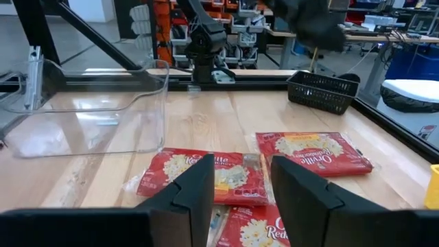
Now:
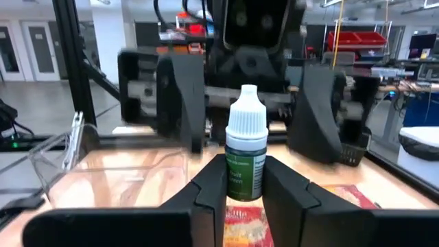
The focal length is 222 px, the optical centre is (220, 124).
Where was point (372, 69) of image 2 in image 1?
[366, 17]
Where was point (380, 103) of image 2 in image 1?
[367, 54]
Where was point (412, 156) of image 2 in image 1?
[390, 107]
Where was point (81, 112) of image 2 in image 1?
[38, 46]
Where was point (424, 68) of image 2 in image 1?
[415, 20]
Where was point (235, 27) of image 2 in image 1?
out of view
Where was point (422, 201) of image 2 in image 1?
[400, 148]
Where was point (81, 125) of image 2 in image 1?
[40, 62]
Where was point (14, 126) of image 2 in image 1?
out of view
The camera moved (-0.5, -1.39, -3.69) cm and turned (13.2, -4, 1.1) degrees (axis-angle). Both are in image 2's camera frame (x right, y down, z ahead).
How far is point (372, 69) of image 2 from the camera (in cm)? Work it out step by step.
Match in image 1: (366, 17)
Lens distortion: small
Corrected for the turn = (366, 17) rotated by (-13.2, 4, -1.1) degrees = (374, 68)
Parallax in x = 374 − 372 = 2 px, too small to triangulate
Depth ≈ 261.6 cm
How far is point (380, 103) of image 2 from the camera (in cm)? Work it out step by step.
Match in image 1: (367, 54)
Lens distortion: small
Corrected for the turn = (367, 54) rotated by (-13.2, 4, -1.1) degrees = (382, 102)
Parallax in x = 382 − 380 = 2 px, too small to triangulate
Depth ≈ 385.4 cm
